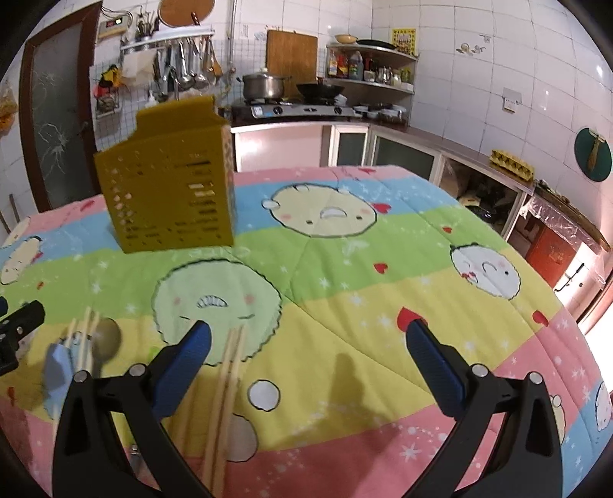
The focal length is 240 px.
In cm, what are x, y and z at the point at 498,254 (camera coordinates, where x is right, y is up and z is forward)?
(24.6, -0.4, 23.1)

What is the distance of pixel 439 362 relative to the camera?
73 mm

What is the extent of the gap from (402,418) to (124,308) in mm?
242

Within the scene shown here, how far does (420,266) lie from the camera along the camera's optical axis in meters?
0.222

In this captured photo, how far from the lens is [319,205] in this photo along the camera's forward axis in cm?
31.7

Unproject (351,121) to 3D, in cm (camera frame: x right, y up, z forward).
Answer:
(28.4, 83.5, 133.2)

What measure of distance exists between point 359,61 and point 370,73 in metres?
0.141

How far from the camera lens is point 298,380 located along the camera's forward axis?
139 millimetres

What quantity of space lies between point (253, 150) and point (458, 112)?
59.10 inches

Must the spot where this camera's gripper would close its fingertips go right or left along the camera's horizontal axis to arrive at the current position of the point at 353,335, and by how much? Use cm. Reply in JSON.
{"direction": "right", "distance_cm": 3.4}

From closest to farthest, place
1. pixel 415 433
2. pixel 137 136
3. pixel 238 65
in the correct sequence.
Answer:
1. pixel 415 433
2. pixel 137 136
3. pixel 238 65

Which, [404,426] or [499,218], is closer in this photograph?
[404,426]

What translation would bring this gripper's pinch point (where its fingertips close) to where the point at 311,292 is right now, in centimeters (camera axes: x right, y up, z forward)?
(0.2, 0.1, 7.1)

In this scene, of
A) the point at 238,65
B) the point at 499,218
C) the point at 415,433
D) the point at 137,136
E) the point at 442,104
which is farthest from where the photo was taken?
the point at 442,104

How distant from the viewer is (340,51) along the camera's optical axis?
139.9cm

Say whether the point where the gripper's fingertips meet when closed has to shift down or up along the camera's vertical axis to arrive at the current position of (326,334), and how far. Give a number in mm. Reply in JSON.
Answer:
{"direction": "down", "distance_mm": 26}

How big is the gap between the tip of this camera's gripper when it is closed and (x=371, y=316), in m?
0.072

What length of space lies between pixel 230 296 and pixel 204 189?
0.107 m

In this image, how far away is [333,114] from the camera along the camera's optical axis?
1257mm

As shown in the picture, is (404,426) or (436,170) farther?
(436,170)

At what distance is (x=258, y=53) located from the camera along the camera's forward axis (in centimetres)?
117.6

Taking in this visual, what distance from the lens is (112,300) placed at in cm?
16.9

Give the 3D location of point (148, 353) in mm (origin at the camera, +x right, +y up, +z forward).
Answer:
(-122, -79, 139)

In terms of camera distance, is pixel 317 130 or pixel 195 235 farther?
pixel 317 130

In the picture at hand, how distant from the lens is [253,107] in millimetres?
1003

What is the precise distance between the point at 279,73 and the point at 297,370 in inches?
71.54

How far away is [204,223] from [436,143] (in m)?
1.325
